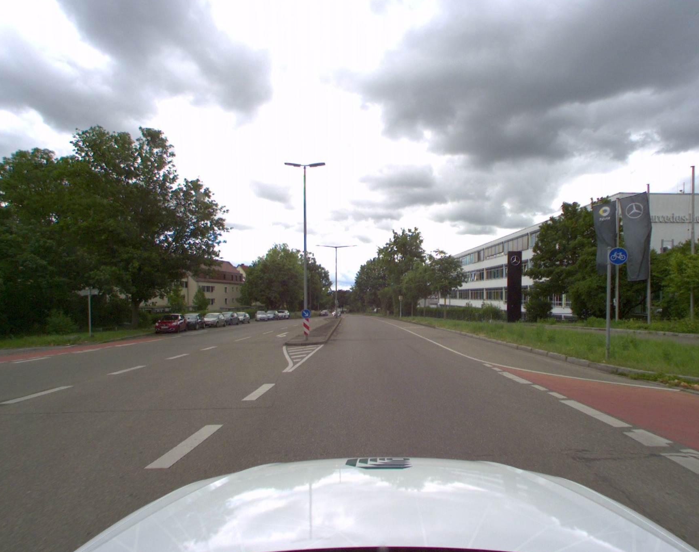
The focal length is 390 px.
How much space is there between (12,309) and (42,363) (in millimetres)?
21590

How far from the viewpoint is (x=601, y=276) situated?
25.6 m

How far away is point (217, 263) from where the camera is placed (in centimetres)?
3772

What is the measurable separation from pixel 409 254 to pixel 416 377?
4508 cm

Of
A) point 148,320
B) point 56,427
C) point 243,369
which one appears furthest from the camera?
point 148,320

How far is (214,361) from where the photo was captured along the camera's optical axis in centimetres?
1246

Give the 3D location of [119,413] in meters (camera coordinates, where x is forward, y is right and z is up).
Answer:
(6.27, -3.61, -2.16)

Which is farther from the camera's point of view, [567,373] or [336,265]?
[336,265]

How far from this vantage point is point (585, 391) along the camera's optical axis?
6680 millimetres

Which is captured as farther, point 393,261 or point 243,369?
point 393,261

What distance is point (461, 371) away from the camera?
9321mm

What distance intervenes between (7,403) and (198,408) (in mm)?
3763

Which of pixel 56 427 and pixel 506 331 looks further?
pixel 506 331

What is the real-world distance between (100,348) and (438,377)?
1706 centimetres

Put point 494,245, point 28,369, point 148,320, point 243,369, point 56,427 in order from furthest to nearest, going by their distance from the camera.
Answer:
point 494,245
point 148,320
point 28,369
point 243,369
point 56,427

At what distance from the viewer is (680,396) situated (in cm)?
613

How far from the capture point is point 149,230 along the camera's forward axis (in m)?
32.0

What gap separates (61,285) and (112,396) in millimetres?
25867

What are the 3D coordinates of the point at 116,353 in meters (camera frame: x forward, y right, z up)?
(15.85, -9.14, -3.07)

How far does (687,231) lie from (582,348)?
35.9m

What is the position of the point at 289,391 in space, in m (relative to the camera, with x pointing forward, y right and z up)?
(7.40, -1.12, -2.19)

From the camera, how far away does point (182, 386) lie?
831cm

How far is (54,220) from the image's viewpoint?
35.9 meters
